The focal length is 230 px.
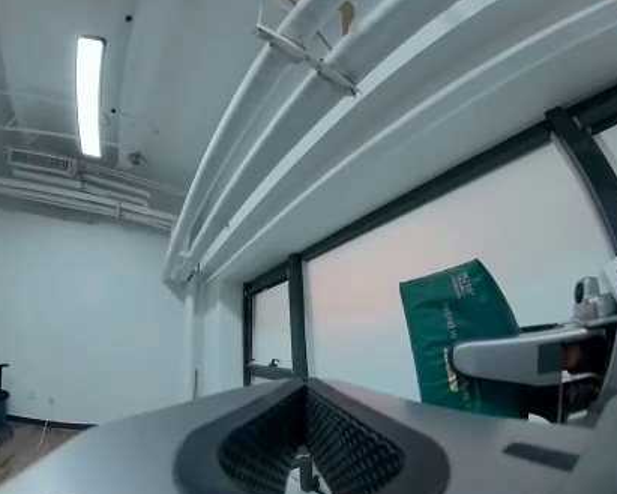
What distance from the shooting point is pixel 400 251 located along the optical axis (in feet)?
3.751

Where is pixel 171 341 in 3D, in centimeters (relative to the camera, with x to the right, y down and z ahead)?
(-183.2, 123.4, 258.0)

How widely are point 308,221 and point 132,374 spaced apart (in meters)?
2.863

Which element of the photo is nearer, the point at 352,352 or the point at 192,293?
the point at 352,352

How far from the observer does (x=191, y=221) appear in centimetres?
156.0

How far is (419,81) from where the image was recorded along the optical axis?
778mm

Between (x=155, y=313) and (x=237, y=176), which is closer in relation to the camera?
(x=237, y=176)

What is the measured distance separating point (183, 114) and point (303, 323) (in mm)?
2347

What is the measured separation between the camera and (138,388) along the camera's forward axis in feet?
6.864

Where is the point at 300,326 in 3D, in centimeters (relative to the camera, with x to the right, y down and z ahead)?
(-5.1, 54.4, 148.2)

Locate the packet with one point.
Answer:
(457,334)

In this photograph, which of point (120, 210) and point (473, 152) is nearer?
point (473, 152)

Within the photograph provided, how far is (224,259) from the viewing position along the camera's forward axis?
7.529ft

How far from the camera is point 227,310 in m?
2.154

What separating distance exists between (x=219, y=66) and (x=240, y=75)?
0.203m

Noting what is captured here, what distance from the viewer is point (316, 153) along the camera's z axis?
1151mm

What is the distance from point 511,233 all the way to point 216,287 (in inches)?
95.24

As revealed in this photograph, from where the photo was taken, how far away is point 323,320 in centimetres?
147.1
